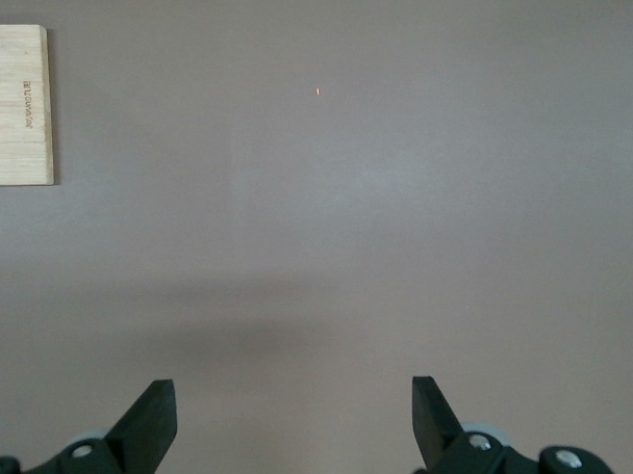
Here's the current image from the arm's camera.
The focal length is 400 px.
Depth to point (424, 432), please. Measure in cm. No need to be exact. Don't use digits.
fourteen centimetres
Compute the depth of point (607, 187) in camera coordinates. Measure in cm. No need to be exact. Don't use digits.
sixty-two centimetres
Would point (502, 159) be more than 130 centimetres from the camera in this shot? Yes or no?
no
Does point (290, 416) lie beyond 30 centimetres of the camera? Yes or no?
yes
